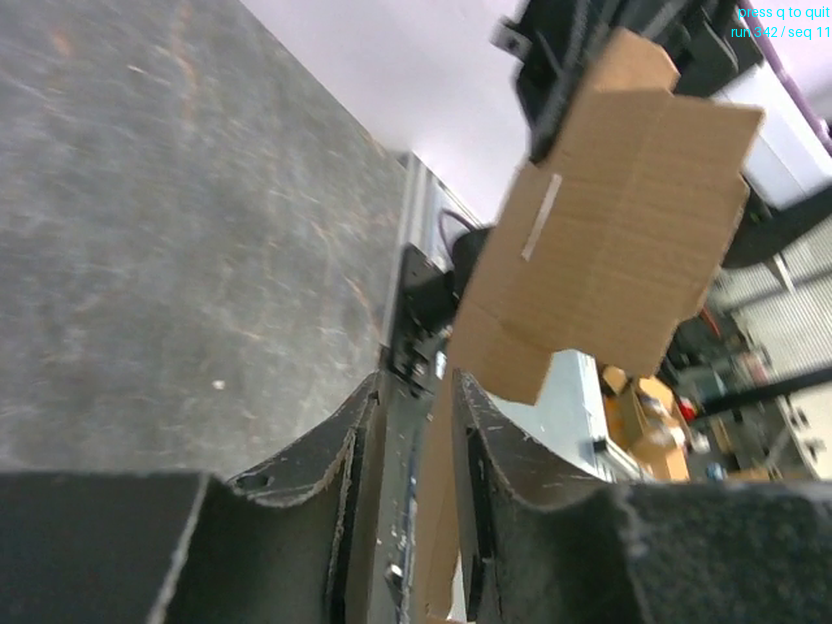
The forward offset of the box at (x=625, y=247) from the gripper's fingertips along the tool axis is 2.7 cm.
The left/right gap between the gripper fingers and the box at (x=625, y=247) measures 6.1 cm right.
